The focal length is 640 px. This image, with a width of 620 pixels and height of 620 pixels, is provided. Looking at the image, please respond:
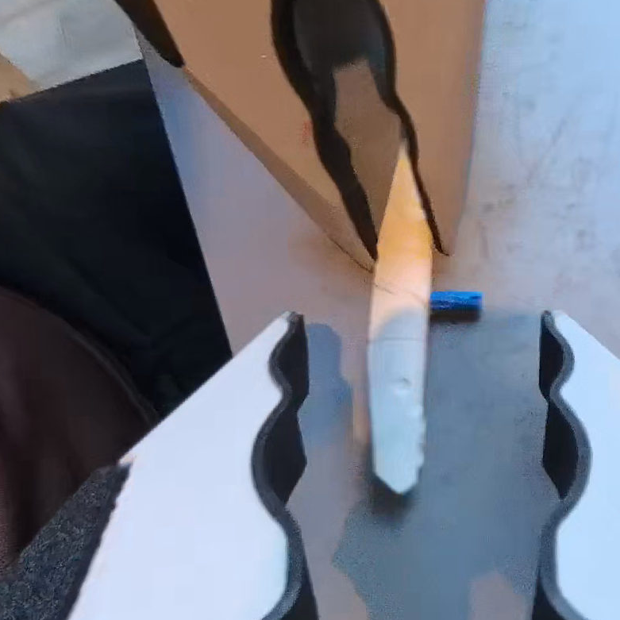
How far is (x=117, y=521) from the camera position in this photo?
0.281ft

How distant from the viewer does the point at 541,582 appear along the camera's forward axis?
70 mm

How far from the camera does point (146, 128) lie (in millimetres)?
377

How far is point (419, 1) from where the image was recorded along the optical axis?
0.448ft

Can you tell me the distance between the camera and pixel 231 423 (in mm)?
102
